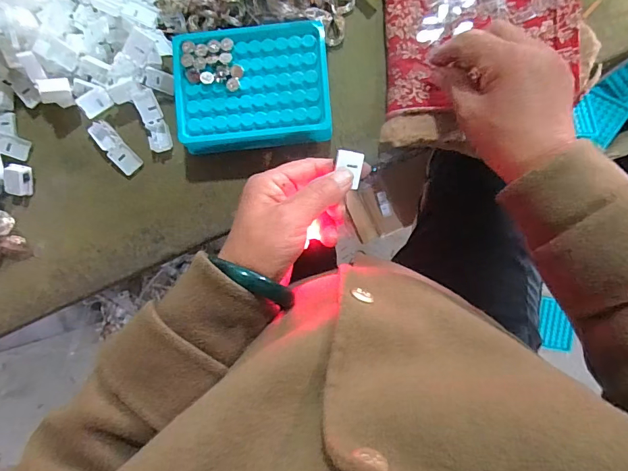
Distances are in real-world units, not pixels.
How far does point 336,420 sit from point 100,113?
32.8 centimetres

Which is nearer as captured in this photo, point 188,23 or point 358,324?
point 358,324

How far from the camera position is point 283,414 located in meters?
0.194

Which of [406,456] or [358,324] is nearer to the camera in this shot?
[406,456]

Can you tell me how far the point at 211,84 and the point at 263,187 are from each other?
0.120m

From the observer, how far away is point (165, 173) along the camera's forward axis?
36.5cm

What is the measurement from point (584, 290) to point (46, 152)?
1.489 feet

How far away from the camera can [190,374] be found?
247 millimetres

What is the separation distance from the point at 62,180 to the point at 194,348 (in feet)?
0.764

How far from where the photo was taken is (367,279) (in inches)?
10.74

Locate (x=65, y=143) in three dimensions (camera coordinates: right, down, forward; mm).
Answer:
(-232, -86, 369)

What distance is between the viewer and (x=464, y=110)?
0.284 metres

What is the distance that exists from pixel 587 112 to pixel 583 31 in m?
0.545

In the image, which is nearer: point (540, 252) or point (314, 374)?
point (314, 374)

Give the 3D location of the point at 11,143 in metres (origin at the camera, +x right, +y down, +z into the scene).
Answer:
(-0.278, -0.085, 0.363)

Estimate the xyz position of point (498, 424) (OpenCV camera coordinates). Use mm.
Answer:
(76, 78, 162)

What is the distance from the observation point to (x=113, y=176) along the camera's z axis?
364 millimetres

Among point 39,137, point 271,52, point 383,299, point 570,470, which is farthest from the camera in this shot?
point 39,137

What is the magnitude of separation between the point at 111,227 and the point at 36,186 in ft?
0.269

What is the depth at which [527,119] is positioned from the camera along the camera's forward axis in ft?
0.853

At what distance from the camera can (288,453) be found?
7.23 inches

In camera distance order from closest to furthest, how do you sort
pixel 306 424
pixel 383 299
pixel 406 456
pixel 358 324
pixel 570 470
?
1. pixel 570 470
2. pixel 406 456
3. pixel 306 424
4. pixel 358 324
5. pixel 383 299

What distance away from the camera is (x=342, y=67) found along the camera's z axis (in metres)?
0.365
